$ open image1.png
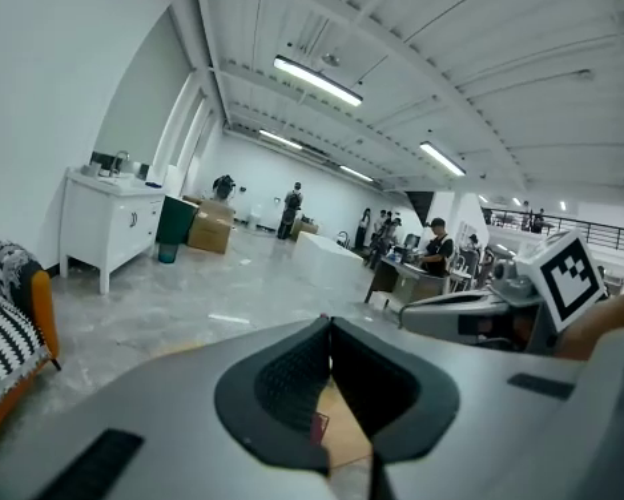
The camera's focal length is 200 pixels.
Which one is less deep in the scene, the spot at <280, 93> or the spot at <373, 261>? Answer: the spot at <280, 93>
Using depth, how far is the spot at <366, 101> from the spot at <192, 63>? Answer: 2.73 m
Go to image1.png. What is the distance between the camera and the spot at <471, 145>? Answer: 2.40 m
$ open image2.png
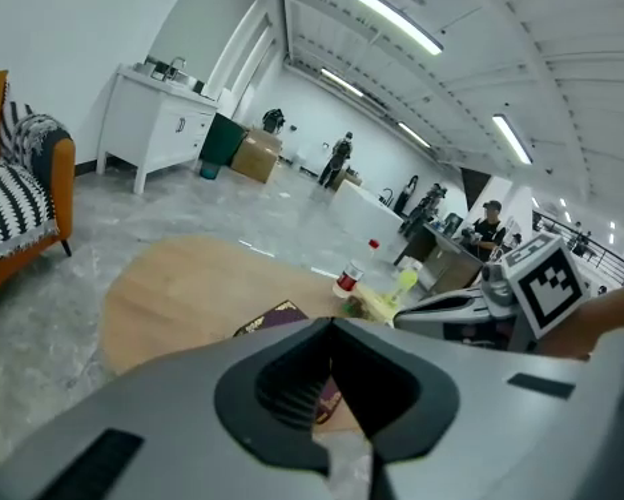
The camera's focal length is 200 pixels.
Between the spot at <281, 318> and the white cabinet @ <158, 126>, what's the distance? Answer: 1.50 m
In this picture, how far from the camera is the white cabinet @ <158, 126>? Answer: 1.04 m
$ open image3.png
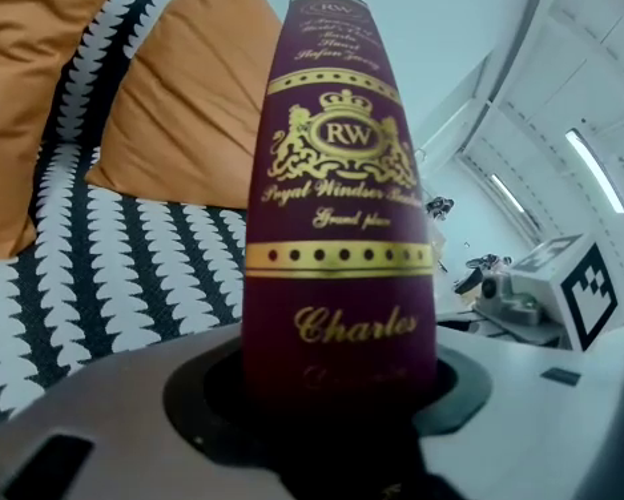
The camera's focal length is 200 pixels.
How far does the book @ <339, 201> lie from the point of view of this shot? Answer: 0.07 m
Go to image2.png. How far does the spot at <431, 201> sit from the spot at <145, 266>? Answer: 5.16 m
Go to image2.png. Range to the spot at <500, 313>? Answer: 0.14 m
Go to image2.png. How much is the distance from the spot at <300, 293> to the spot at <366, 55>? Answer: 4.39 m
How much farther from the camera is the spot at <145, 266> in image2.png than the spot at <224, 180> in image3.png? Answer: 0.08 m
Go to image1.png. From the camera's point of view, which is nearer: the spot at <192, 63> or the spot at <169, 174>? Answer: the spot at <192, 63>
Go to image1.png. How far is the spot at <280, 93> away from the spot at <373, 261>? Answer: 3.93 m
